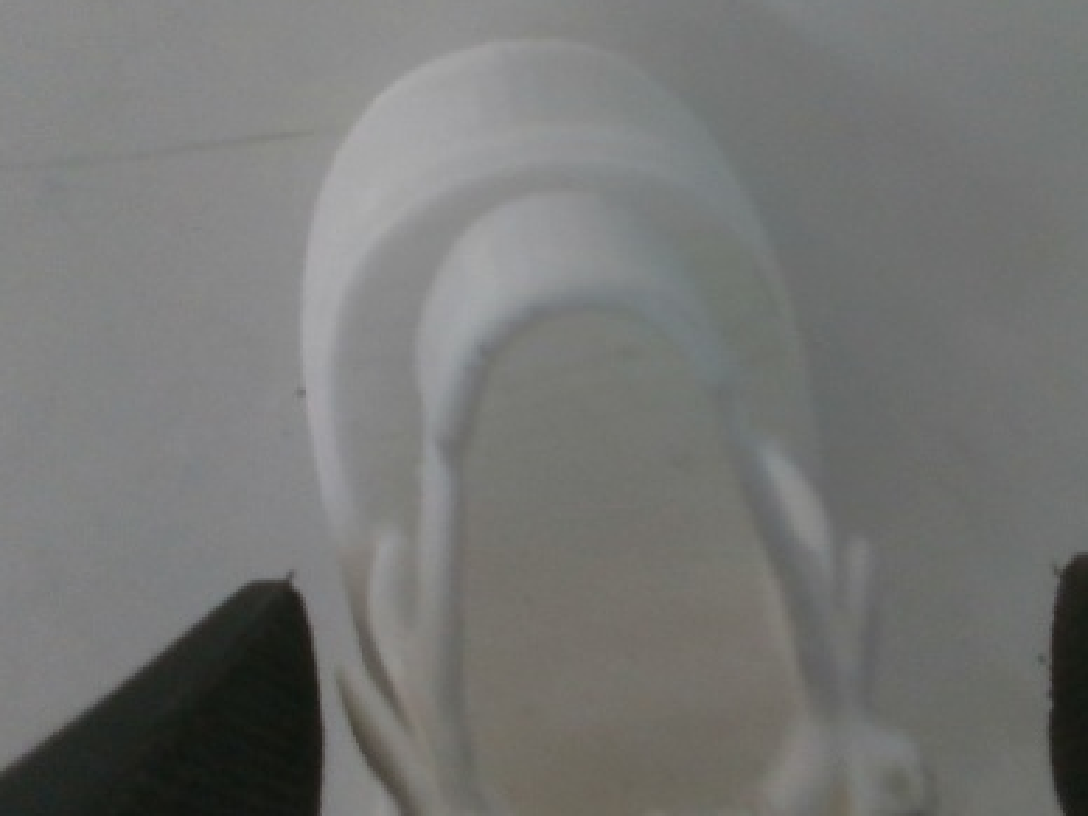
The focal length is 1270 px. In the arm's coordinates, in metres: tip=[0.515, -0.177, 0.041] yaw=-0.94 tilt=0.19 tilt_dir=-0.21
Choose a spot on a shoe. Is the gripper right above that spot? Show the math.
Shoe: pixel (570, 393)
Spot straight below the gripper: (685, 596)
Error right in the picture ≈ -0.010 m
Error up in the picture ≈ 0.021 m
Picture right, in the arm's axes = (cos(yaw), sin(yaw)) = (cos(-0.94), sin(-0.94)) = (0.590, -0.808)
Picture up, in the arm's axes = (-sin(yaw), cos(yaw)) = (0.808, 0.590)
Move = error right × picture right + error up × picture up = -0.010 × (0.590, -0.808) + 0.021 × (0.808, 0.590) = (0.011, 0.020) m
Target = tip + move = (0.515, -0.177) + (0.011, 0.020) = (0.526, -0.157) m
Distance to move = √(0.011² + 0.020²) = 0.023 m
Lined up (within 0.02 m)? 0.023 ≥ 0.02, so no
